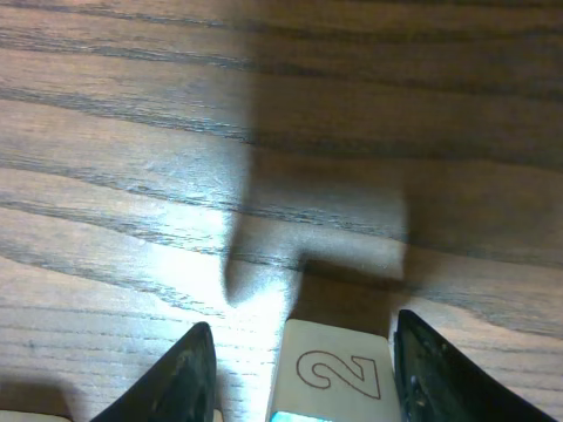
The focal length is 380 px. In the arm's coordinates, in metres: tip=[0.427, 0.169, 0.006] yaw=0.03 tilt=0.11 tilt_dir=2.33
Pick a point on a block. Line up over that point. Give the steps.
Block: at (333, 386)
Where the gripper would land: (293, 348)
Gap right in the image ≈ 0.010 m
Gap up in the image ≈ -0.004 m
Image right, in the arm's axes = (cos(yaw), sin(yaw)) = (cos(0.03), sin(0.03)) = (1.000, 0.030)
Image up, in the arm's axes = (-sin(yaw), cos(yaw)) = (-0.030, 1.000)
Move = gap right × image right + gap up × image up = 0.010 × (1.000, 0.030) + (-0.004) × (-0.030, 1.000) = (0.010, -0.004) m
New position = tip + move = (0.427, 0.169) + (0.010, -0.004) = (0.437, 0.165) m
Distance to move = √(0.010² + (-0.004)²) = 0.011 m
Lined up already (within 0.02 m)? 0.011 < 0.02, so yes
